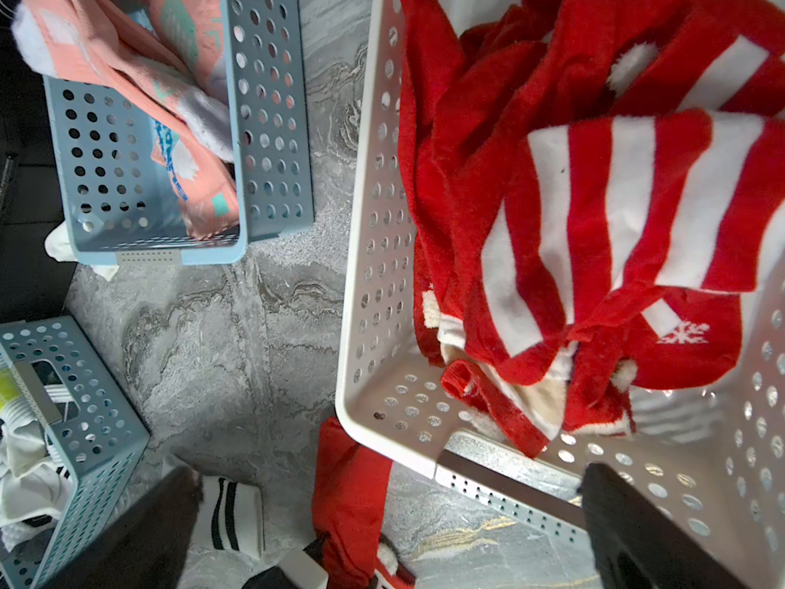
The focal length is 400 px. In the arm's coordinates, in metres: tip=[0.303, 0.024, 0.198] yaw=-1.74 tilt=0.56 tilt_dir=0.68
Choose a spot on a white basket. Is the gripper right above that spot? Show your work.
White basket: at (766, 479)
Spot straight below the gripper: (521, 314)
Gap right in the image ≈ 0.113 m
Gap up in the image ≈ -0.047 m
Image right, in the arm's axes = (cos(yaw), sin(yaw)) = (cos(-1.74), sin(-1.74)) = (-0.168, -0.986)
Image up, in the arm's axes = (-sin(yaw), cos(yaw)) = (0.986, -0.168)
Move = gap right × image right + gap up × image up = 0.113 × (-0.168, -0.986) + (-0.047) × (0.986, -0.168) = (-0.065, -0.104) m
New position = tip + move = (0.303, 0.024) + (-0.065, -0.104) = (0.238, -0.080) m
Distance to move = √((-0.065)² + (-0.104)²) = 0.123 m
Lined up (within 0.02 m)? 0.123 ≥ 0.02, so no
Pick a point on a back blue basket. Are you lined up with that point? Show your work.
Back blue basket: at (122, 212)
Spot straight below the gripper: (521, 314)
Gap right in the image ≈ -0.356 m
Gap up in the image ≈ 0.062 m
Image right, in the arm's axes = (cos(yaw), sin(yaw)) = (cos(-1.74), sin(-1.74)) = (-0.168, -0.986)
Image up, in the arm's axes = (-sin(yaw), cos(yaw)) = (0.986, -0.168)
Move = gap right × image right + gap up × image up = -0.356 × (-0.168, -0.986) + 0.062 × (0.986, -0.168) = (0.121, 0.341) m
New position = tip + move = (0.303, 0.024) + (0.121, 0.341) = (0.424, 0.365) m
Distance to move = √(0.121² + 0.341²) = 0.362 m
Lined up (within 0.02 m)? 0.362 ≥ 0.02, so no
